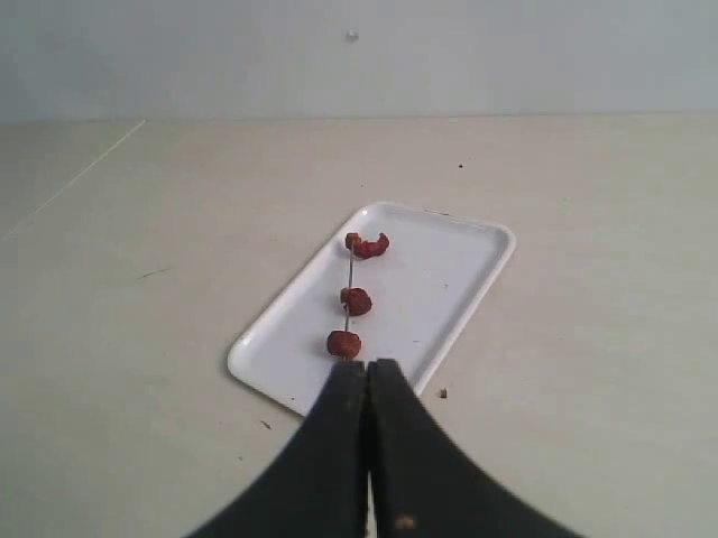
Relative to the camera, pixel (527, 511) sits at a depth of 2.6 inches.
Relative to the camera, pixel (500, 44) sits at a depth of 25.4 inches.
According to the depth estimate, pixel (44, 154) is 42.4 inches from the camera.
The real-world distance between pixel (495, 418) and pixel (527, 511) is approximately 14.5 inches.
